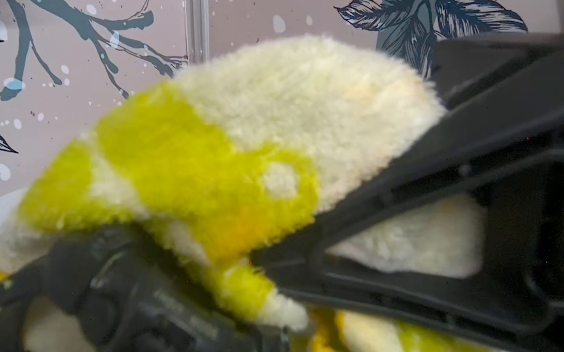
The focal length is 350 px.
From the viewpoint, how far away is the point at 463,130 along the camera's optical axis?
7.3cm

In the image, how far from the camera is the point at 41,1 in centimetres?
53.7

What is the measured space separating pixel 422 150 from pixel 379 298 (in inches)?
1.37

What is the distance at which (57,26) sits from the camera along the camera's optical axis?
0.57 meters

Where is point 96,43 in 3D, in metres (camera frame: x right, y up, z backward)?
(-0.353, 0.235, -0.634)

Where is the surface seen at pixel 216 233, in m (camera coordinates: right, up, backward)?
(-0.014, -0.011, -0.071)

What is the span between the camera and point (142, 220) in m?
0.07

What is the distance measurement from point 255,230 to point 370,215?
0.03m

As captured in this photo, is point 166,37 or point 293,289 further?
point 166,37

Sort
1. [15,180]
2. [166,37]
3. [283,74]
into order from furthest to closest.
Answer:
[166,37]
[15,180]
[283,74]

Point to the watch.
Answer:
(146, 328)

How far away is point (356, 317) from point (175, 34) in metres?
0.83

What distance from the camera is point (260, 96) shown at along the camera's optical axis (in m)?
0.07

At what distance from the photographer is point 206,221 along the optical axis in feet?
0.23

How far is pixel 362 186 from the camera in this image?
0.07 m

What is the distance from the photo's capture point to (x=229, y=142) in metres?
0.07

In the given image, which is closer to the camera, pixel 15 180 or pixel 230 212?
pixel 230 212
